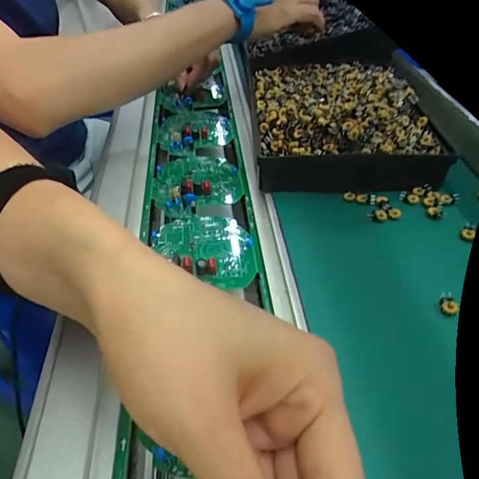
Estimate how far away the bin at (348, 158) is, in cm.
40.8
